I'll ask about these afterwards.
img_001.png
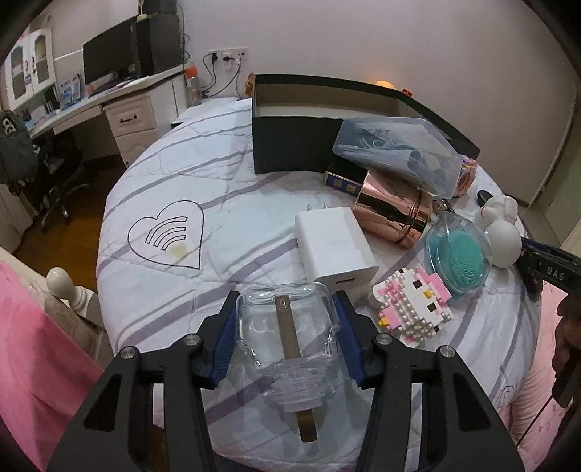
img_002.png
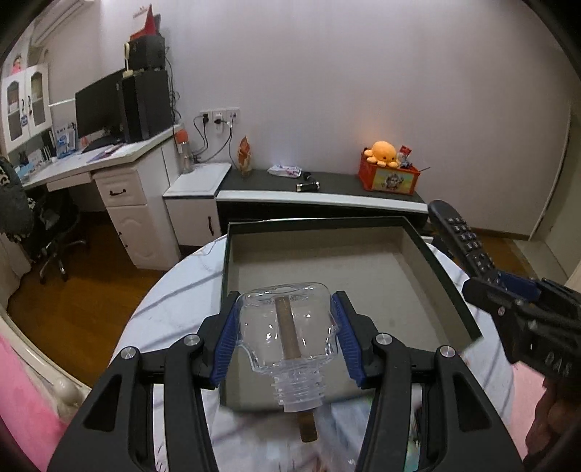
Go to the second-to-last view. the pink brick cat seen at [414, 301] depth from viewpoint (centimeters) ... 9.8
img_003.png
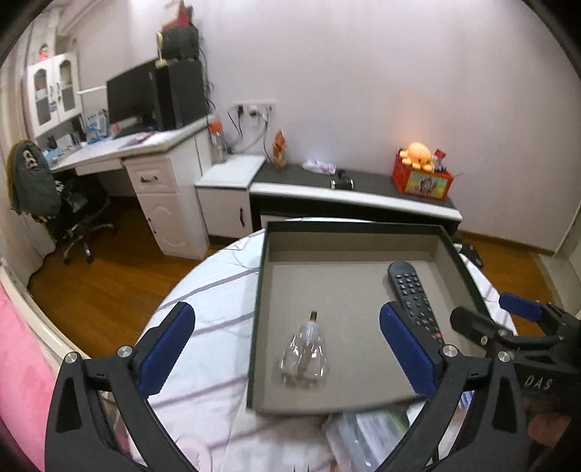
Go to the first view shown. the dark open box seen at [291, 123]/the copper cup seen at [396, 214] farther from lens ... dark open box
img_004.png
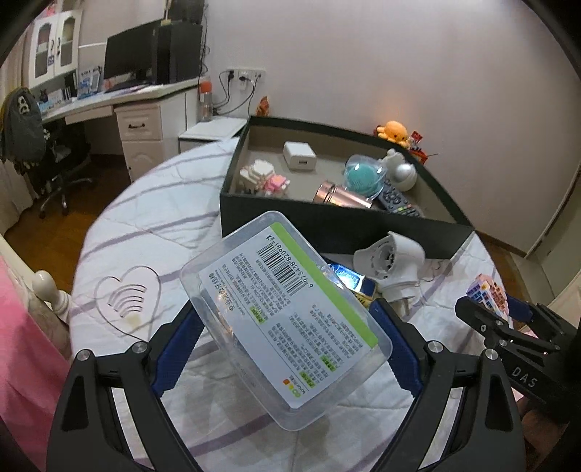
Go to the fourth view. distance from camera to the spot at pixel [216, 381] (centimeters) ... 11.5
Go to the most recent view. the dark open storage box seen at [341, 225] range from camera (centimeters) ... 18.3
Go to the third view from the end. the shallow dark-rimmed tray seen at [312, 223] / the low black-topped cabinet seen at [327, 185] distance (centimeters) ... 93.9
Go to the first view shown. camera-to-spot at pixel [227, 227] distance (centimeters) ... 15.3
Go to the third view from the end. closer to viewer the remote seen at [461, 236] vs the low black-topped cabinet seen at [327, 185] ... remote
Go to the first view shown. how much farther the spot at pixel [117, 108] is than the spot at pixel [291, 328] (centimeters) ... 61.1
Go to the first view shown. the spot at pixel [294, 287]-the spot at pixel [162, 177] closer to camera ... spot at pixel [294, 287]
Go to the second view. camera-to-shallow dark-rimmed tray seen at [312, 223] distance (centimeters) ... 32.2
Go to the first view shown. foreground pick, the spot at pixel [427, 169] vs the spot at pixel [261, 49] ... spot at pixel [427, 169]
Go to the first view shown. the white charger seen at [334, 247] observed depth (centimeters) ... 12.5
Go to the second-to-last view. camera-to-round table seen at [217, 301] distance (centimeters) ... 26.9
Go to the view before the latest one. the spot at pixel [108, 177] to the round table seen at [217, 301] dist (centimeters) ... 223.6
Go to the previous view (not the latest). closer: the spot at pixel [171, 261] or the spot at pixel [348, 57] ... spot at pixel [348, 57]
